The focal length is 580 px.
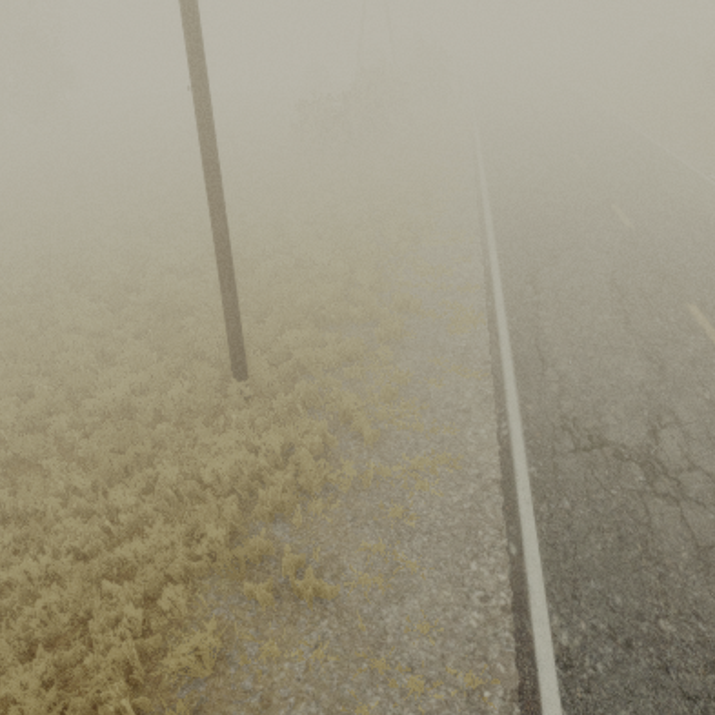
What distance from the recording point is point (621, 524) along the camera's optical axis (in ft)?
25.1

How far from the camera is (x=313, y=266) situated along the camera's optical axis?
16.1 m

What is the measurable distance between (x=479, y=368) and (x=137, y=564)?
7103 millimetres

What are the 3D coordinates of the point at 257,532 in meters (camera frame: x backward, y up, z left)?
(-7.64, -2.38, 1.38)

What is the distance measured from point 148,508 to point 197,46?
6.39 meters

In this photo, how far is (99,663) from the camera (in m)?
5.73

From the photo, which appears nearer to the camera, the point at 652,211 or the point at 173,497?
the point at 173,497

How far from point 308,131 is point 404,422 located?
72.2ft

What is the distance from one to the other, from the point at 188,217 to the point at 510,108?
85.6ft

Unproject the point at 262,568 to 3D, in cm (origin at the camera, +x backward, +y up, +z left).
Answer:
(-708, -268, 121)

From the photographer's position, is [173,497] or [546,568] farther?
[173,497]

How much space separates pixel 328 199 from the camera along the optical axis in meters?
21.2

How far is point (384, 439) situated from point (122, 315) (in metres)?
7.66

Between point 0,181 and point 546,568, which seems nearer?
point 546,568

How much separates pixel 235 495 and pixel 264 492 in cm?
51

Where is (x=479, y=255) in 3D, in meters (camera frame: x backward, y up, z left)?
(-16.67, 2.69, -3.15)

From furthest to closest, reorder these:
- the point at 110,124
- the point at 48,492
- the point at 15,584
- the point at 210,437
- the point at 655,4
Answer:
the point at 655,4 → the point at 110,124 → the point at 210,437 → the point at 48,492 → the point at 15,584

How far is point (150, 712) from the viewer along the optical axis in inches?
217

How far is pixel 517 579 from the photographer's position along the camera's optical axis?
6.97m

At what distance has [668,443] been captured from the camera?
906cm

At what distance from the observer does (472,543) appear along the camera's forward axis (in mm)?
7555

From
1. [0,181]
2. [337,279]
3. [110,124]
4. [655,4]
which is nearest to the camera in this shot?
[337,279]

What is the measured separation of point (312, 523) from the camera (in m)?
7.79
